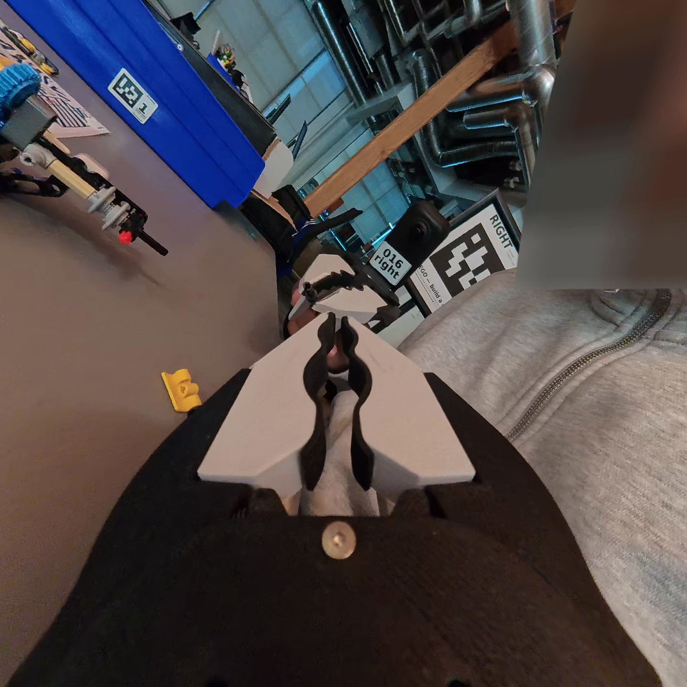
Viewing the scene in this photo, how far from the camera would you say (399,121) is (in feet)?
8.126

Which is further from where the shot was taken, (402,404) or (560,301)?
(560,301)

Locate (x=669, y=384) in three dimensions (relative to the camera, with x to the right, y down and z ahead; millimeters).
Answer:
(203, 25, 179)

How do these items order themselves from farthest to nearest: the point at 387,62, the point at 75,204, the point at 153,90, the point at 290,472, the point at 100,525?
the point at 387,62, the point at 153,90, the point at 75,204, the point at 100,525, the point at 290,472

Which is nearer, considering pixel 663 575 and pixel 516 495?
pixel 516 495

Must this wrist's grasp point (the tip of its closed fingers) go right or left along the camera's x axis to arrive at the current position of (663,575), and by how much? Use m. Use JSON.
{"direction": "right", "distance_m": 0.141}

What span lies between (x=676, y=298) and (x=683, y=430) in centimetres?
10.8

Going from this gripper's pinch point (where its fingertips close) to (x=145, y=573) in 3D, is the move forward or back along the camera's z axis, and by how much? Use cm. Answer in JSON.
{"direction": "back", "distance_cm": 10.7}

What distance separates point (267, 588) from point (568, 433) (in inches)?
8.57

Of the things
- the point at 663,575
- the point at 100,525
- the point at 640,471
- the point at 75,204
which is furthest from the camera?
the point at 75,204

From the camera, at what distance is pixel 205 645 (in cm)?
3.9

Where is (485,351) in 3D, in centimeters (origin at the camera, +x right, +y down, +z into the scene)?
(13.6, 0.8, 27.7)

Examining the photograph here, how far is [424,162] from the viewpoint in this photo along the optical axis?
3992mm

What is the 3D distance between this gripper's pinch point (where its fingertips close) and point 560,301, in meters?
0.232

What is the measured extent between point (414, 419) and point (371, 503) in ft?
0.483

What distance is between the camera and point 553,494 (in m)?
0.172

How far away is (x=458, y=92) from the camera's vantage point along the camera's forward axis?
7.949ft

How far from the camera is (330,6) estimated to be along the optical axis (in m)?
4.279

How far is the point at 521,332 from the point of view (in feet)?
0.874

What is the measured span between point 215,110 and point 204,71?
64 mm

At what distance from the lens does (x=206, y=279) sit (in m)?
0.274

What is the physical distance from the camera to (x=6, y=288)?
0.119 metres

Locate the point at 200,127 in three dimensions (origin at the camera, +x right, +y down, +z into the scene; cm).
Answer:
(-17.6, -26.7, 35.7)

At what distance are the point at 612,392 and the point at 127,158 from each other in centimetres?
46.2

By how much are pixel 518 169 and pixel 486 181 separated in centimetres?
70.5

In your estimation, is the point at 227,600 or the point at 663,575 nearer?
the point at 227,600

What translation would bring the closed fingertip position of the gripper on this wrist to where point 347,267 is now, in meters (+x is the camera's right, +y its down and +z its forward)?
(0.004, -0.050, 0.094)
